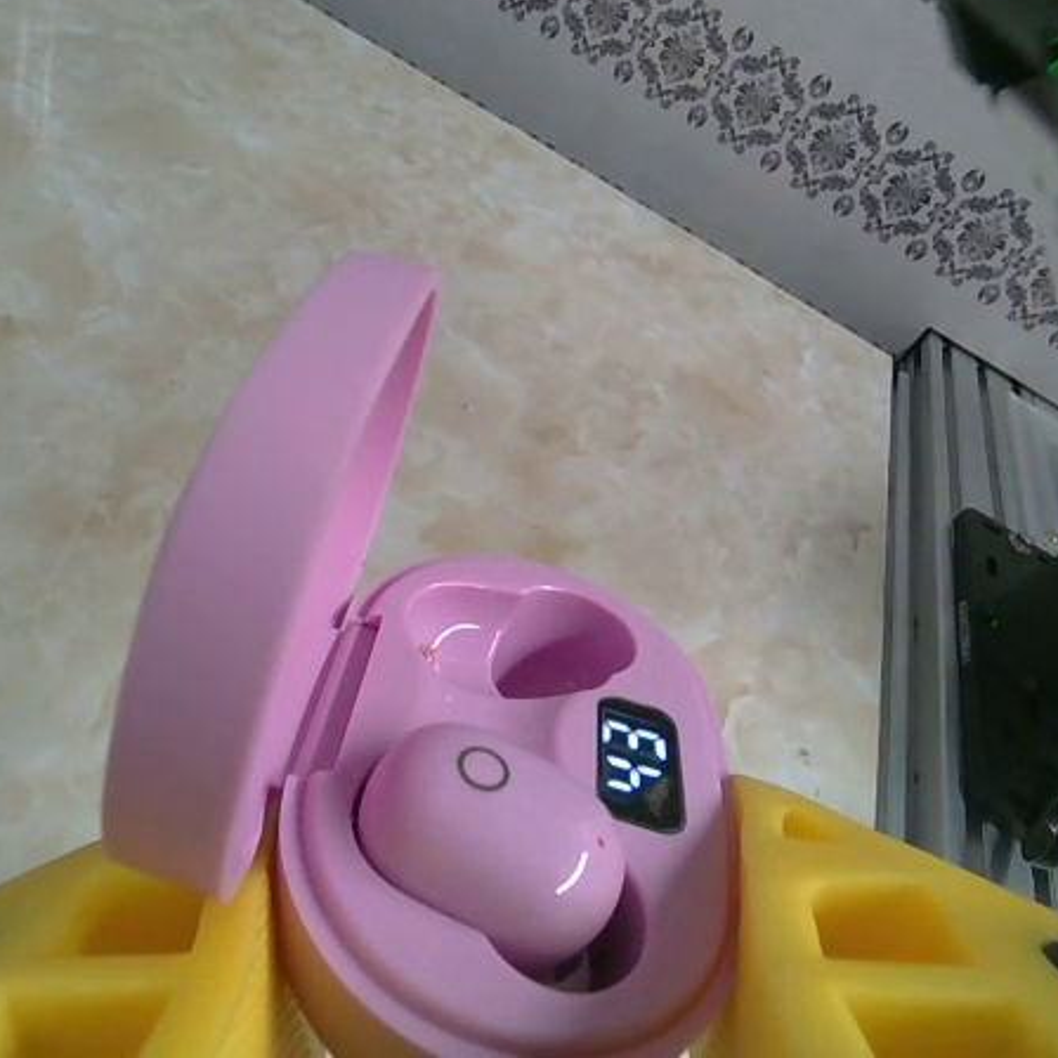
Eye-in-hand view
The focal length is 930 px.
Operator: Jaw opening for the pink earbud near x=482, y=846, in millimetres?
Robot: Approx. 14 mm
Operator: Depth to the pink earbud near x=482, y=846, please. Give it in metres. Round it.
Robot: Approx. 0.07 m
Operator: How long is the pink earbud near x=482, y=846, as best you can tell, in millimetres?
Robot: Approx. 20 mm
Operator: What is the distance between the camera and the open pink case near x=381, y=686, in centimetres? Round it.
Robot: Approx. 9 cm
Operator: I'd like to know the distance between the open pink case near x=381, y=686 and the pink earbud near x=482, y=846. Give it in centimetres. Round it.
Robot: Approx. 2 cm
